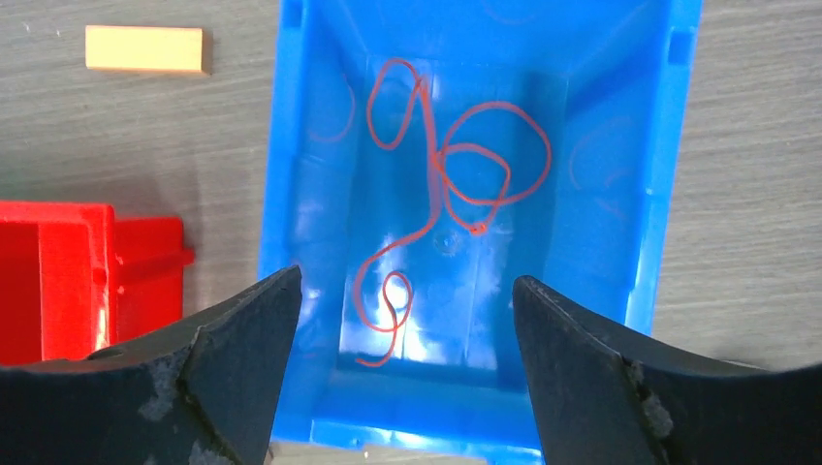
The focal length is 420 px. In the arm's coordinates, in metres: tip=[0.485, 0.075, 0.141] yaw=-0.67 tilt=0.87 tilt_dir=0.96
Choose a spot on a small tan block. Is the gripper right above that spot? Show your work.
Small tan block: pixel (124, 47)
Spot straight below the gripper: (421, 257)
Offset right in the image ≈ -0.184 m
Offset up in the image ≈ 0.131 m
Image right, in the arm's axes = (cos(yaw), sin(yaw)) = (cos(-0.67), sin(-0.67)) = (0.784, -0.621)
Image up, in the arm's axes = (-sin(yaw), cos(yaw)) = (0.621, 0.784)
Move = offset right × image right + offset up × image up = -0.184 × (0.784, -0.621) + 0.131 × (0.621, 0.784) = (-0.063, 0.217) m
Goal = tip + move = (0.485, 0.075) + (-0.063, 0.217) = (0.422, 0.292) m
Length of the move = √((-0.063)² + 0.217²) = 0.226 m
Lined up (within 0.02 m)? 0.226 ≥ 0.02, so no
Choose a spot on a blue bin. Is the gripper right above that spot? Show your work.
Blue bin: pixel (586, 60)
Spot straight below the gripper: (421, 257)
Offset right in the image ≈ 0.090 m
Offset up in the image ≈ 0.109 m
Image right, in the arm's axes = (cos(yaw), sin(yaw)) = (cos(-0.67), sin(-0.67)) = (0.784, -0.621)
Image up, in the arm's axes = (-sin(yaw), cos(yaw)) = (0.621, 0.784)
Move = offset right × image right + offset up × image up = 0.090 × (0.784, -0.621) + 0.109 × (0.621, 0.784) = (0.138, 0.030) m
Goal = tip + move = (0.485, 0.075) + (0.138, 0.030) = (0.623, 0.105) m
Length of the move = √(0.138² + 0.030²) = 0.141 m
Lined up (within 0.02 m)? 0.141 ≥ 0.02, so no
